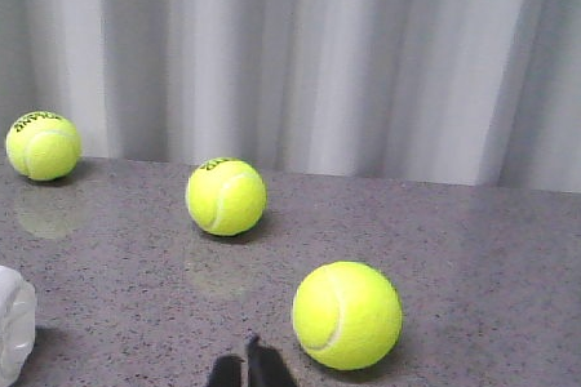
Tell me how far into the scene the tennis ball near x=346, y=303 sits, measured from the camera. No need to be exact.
~14 inches.
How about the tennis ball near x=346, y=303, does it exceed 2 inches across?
Yes.
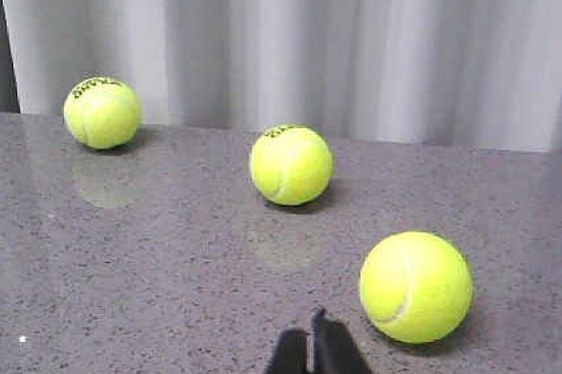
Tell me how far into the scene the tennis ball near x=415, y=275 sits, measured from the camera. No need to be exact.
~15 inches.
